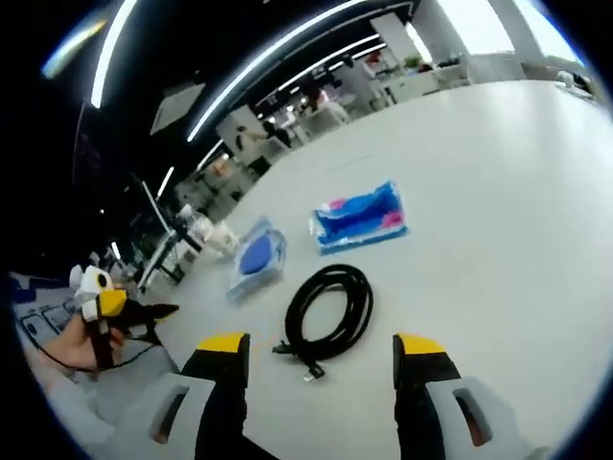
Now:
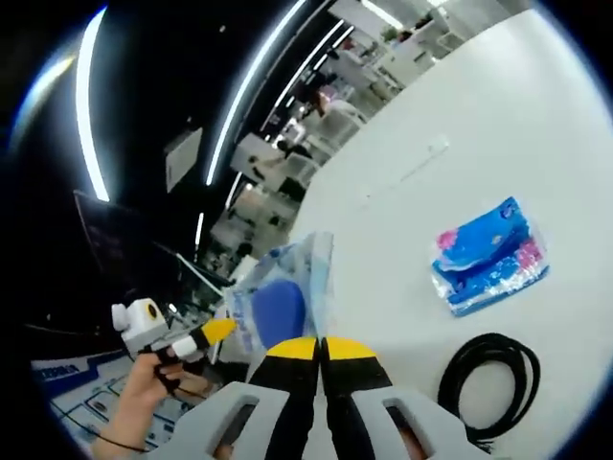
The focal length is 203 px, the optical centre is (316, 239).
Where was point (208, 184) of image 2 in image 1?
[188, 140]
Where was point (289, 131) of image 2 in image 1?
[281, 116]
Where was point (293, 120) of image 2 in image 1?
[291, 107]
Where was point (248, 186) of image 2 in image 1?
[224, 155]
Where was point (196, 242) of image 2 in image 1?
[158, 194]
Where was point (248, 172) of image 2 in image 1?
[230, 141]
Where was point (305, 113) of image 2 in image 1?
[304, 105]
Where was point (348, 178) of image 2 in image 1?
[302, 163]
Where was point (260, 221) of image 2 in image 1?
[222, 192]
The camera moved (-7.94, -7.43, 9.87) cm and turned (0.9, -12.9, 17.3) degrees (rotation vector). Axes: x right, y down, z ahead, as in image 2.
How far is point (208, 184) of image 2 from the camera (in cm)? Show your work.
In image 1: (188, 140)
Lens distortion: too large to triangulate
Estimated depth ~ 432.0 cm
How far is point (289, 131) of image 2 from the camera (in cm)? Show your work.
In image 1: (281, 116)
Lens distortion: too large to triangulate
Estimated depth ~ 322.2 cm
